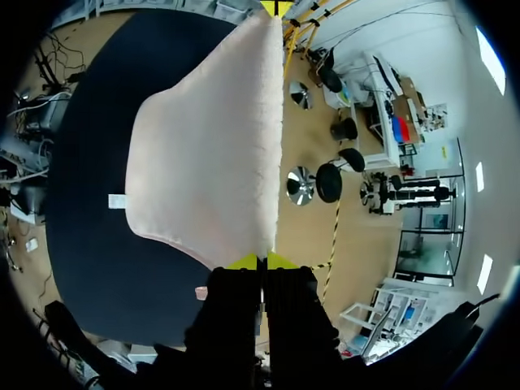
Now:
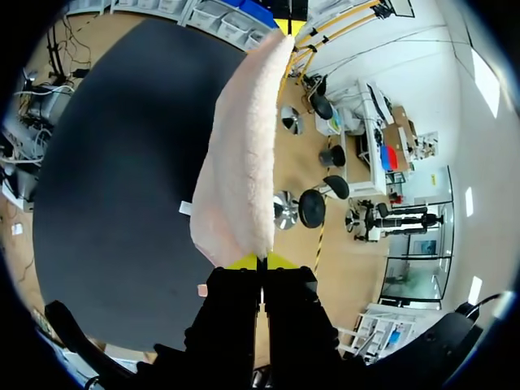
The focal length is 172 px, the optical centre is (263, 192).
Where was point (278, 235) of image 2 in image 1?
[294, 212]
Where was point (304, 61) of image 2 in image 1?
[306, 35]
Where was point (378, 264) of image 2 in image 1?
[392, 238]
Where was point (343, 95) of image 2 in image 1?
[349, 67]
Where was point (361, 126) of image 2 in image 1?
[370, 98]
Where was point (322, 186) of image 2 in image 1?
[337, 160]
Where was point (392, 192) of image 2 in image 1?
[404, 164]
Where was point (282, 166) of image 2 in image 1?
[295, 142]
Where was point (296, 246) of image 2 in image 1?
[314, 221]
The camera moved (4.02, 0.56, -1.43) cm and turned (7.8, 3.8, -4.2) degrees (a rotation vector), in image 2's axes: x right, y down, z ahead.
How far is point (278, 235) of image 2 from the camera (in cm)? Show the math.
In image 1: (294, 212)
Lens distortion: small
With the camera's turn undone = (294, 212) rotated by (-7.8, -3.8, 4.2) degrees = (281, 238)
Disparity in x = 281 − 278 = 3 px, too small to triangulate
Depth ≈ 151.6 cm
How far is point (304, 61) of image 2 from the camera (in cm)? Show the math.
In image 1: (306, 35)
Lens distortion: too large to triangulate
Depth ≈ 166.9 cm
